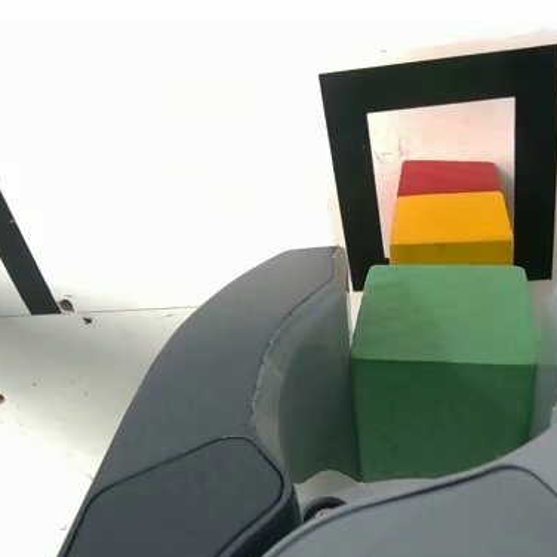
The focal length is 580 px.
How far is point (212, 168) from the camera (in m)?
0.267
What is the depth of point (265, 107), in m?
0.249
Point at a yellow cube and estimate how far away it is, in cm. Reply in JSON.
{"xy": [455, 230], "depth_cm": 19.3}
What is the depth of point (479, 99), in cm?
23.7
